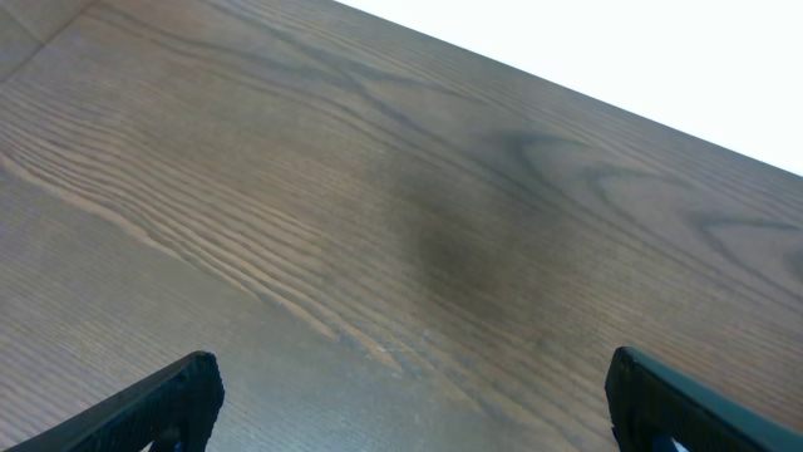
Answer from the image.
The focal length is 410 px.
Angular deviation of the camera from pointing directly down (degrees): 23
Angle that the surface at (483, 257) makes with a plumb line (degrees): 90
